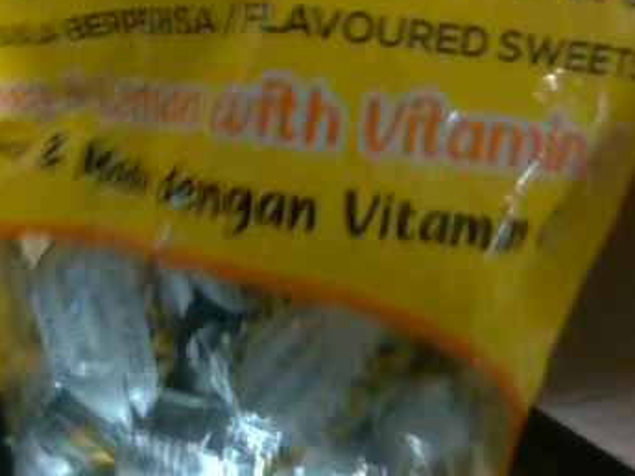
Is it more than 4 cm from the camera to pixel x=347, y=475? yes
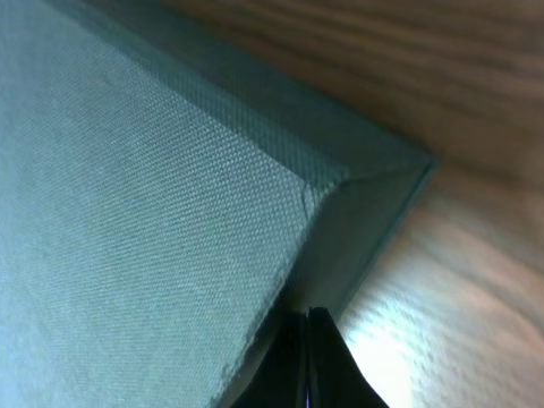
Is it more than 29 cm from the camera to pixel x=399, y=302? no
